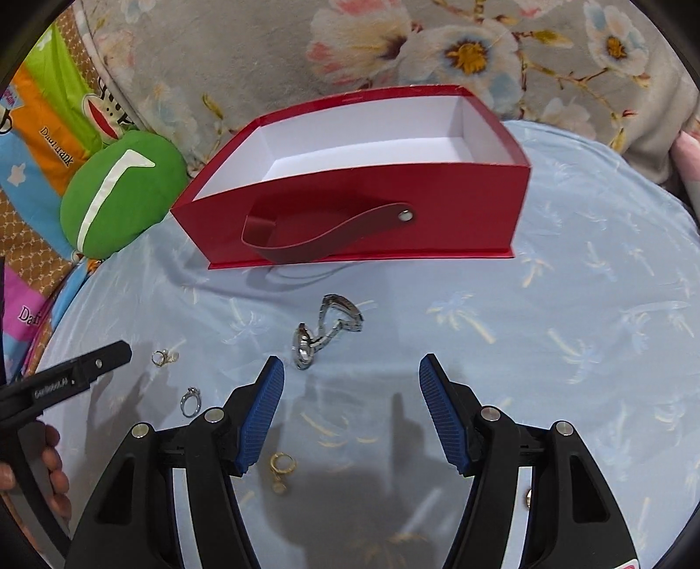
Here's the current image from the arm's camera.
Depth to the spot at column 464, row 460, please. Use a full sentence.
Along the camera's viewing axis, the spot at column 464, row 460 is 2.4 inches out.
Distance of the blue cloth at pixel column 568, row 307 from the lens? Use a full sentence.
The distance from the camera to the blue cloth at pixel column 568, row 307 is 6.6 inches.
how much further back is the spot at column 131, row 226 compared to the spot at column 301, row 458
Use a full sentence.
Subtracting the depth of the spot at column 301, row 458 from that of the spot at column 131, row 226 gives 12.0 inches.
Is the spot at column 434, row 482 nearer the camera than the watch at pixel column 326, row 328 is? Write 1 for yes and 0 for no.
1
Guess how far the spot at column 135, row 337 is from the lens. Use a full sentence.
As far as I can tell, the spot at column 135, row 337 is 9.2 inches from the camera.
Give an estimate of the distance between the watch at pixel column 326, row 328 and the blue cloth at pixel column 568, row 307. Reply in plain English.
Straight-line distance, the watch at pixel column 326, row 328 to the blue cloth at pixel column 568, row 307: 7.7 inches.
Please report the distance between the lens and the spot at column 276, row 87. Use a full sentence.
The range from the camera to the spot at column 276, row 87 is 14.5 inches.
